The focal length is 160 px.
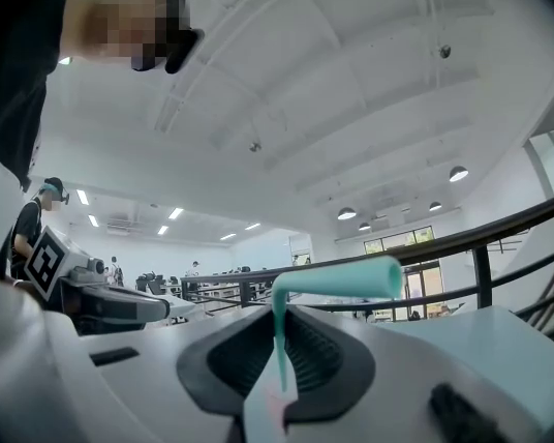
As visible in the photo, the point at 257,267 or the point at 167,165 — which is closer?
the point at 167,165

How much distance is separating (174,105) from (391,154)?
5502 millimetres

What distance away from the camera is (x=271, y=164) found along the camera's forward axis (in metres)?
4.426

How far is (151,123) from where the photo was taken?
2.159 meters

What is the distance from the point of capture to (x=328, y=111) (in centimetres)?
294.2

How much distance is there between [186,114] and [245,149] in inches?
61.77

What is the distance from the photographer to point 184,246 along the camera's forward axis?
6250 mm

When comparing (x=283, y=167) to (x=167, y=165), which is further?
(x=283, y=167)

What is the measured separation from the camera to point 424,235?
208.98 inches

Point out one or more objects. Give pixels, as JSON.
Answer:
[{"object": "straw", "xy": [334, 281]}]

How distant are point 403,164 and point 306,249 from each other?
4.768 metres

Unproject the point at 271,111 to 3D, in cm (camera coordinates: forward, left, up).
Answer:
(283.2, 11.8, 220.5)

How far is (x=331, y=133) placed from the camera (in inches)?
132.44

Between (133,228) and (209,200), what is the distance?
4.829m

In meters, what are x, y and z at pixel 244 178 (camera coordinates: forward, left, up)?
(3.981, 0.838, 1.112)

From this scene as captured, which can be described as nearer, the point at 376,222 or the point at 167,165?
the point at 167,165

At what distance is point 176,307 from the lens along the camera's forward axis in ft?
3.996

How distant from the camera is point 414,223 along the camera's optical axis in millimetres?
5426
